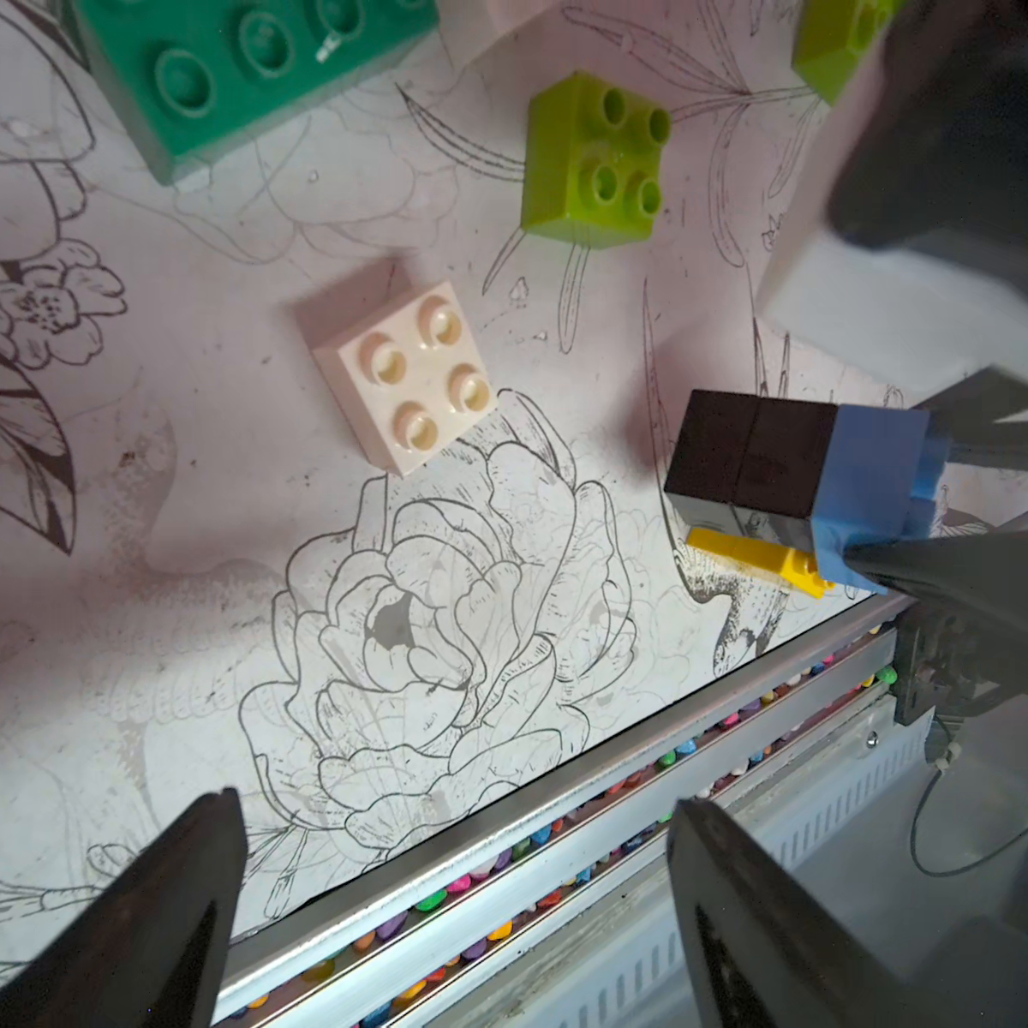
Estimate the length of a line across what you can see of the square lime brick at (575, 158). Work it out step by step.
Physical span ≈ 3.6 cm
Edge pixels: (526, 153), (658, 167)
Apparent span = √((658 − 526)² + (167 − 153)²) = 133 px
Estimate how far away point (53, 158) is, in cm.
10.7
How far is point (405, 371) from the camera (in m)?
0.13
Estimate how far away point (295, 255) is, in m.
0.13
